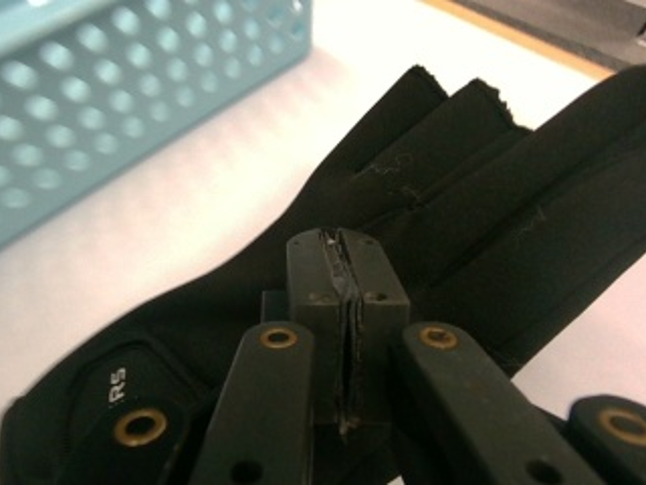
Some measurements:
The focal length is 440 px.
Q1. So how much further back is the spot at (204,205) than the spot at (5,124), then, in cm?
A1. 4.9

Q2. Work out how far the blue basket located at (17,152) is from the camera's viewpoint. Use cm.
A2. 16.7

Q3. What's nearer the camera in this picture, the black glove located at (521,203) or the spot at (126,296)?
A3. black glove located at (521,203)

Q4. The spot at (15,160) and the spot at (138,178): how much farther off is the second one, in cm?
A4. 4.5

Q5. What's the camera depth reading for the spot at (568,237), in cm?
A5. 12.1

